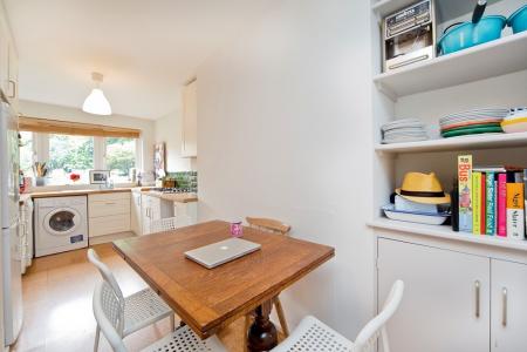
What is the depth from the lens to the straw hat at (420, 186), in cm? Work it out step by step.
Edge pixels: (397, 194), (449, 195)
Real size across the view ≈ 24.7 cm
Size in pixels = √((449 - 397)² + (195 - 194)²) = 52 px
Focal length ≈ 230 px
Distance from the camera = focal length × real size / size in pixels = 230 × 24.7 / 52 = 109.2 cm
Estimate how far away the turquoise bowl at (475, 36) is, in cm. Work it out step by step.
Edge pixels: (437, 43), (506, 22)
Real size across the view ≈ 29.5 cm
Size in pixels = √((506 - 437)² + (43 - 22)²) = 72 px
Distance from the camera = focal length × real size / size in pixels = 230 × 29.5 / 72 = 94.2 cm
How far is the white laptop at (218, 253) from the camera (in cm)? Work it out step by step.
Edge pixels: (194, 262), (257, 242)
Real size across the view ≈ 31.5 cm
Size in pixels = √((257 - 194)² + (262 - 242)²) = 66 px
Distance from the camera = focal length × real size / size in pixels = 230 × 31.5 / 66 = 109.8 cm
